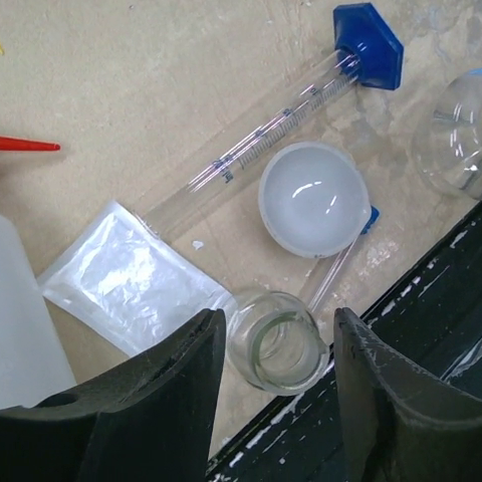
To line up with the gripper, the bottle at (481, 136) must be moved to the left in this image.
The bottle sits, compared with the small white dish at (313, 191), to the right in the photo.
